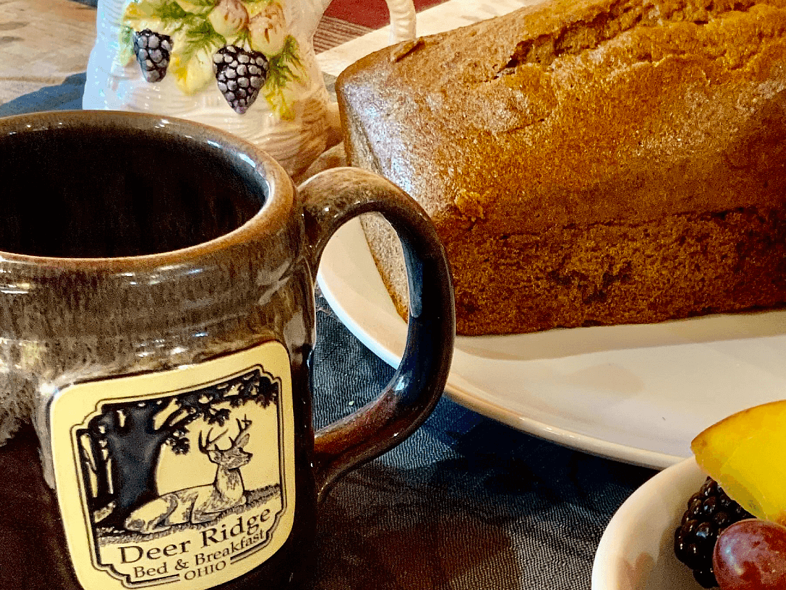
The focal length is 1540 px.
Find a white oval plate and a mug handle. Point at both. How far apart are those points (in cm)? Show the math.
White oval plate: pixel (729, 369), depth ≈ 47.9 cm
Mug handle: pixel (423, 316), depth ≈ 38.8 cm
Gap across the image ≈ 8.7 cm
Depth gap = 47.9 - 38.8 = 9.1 cm
Total distance = √(gap across the image² + depth gap²) = √(8.7² + 9.1²) = 12.6 cm
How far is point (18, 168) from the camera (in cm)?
36.7
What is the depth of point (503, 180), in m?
0.475
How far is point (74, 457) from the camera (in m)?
0.328
